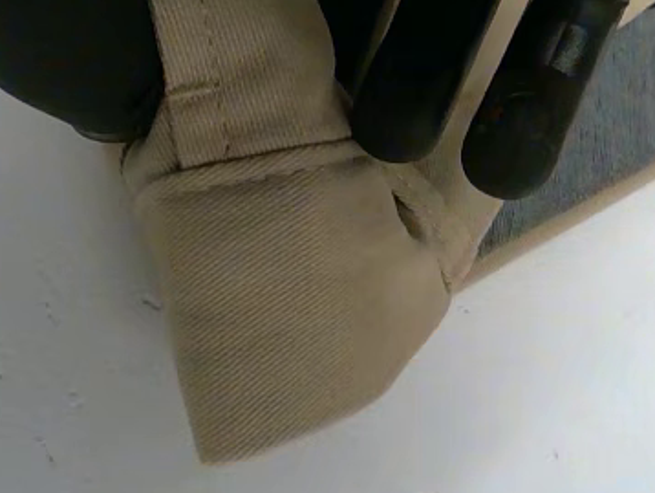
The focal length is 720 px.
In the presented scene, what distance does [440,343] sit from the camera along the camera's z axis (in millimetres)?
154

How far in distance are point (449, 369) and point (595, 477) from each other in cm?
4.2

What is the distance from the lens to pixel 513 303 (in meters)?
0.17

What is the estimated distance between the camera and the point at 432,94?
0.374ft

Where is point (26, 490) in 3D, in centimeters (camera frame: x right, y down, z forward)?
(-4.6, 3.7, 11.2)

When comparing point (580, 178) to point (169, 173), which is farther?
point (580, 178)

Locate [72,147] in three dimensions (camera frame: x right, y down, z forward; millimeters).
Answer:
(-46, -18, 127)

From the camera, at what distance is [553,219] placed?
18.0 cm

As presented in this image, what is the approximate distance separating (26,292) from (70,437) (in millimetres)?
25

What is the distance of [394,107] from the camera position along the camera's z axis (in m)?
0.11

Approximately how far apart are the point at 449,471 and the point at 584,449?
3.6 cm

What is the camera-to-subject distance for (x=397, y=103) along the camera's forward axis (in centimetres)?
11.3

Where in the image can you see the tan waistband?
(277,294)

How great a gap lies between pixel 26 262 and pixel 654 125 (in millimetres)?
174

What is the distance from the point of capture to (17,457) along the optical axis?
0.11m

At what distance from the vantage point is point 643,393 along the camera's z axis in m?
0.18

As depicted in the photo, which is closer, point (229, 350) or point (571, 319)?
point (229, 350)

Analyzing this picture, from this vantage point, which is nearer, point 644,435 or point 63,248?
point 63,248
